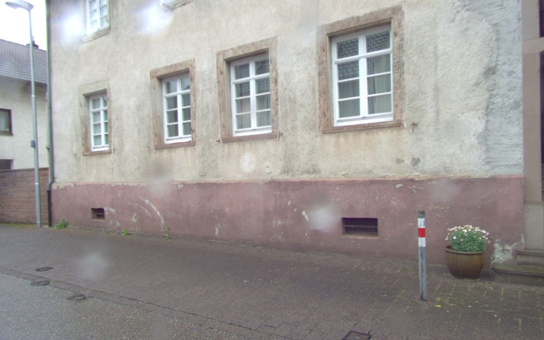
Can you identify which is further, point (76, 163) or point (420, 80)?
point (76, 163)

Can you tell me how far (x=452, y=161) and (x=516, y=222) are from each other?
1.05 metres

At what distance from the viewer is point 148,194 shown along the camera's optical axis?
8.65m

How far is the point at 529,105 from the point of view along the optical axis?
4.97 metres

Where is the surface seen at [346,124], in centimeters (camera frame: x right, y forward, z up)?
(116, 618, 69)

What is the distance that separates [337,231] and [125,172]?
545 cm

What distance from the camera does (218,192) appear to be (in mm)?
7515

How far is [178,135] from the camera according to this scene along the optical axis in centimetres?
914

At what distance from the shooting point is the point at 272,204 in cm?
686

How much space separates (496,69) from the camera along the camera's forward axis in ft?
16.8

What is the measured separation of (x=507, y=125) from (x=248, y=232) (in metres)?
4.35

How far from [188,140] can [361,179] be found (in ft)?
13.0

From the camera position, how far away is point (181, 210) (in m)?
8.08

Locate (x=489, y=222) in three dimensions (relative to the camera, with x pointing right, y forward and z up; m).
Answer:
(2.77, 5.07, -0.65)

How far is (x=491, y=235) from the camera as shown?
487cm

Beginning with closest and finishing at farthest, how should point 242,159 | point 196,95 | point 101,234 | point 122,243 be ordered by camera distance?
1. point 242,159
2. point 196,95
3. point 122,243
4. point 101,234

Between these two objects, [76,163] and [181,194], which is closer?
[181,194]

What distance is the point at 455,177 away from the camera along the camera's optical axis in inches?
209

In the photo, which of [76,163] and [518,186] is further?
[76,163]

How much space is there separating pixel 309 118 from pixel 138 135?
4.38 meters

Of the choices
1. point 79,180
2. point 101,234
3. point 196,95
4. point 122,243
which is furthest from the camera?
point 79,180

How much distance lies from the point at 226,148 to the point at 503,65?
4592 millimetres

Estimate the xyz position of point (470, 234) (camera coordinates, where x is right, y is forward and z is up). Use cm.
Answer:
(248, 495, -78)
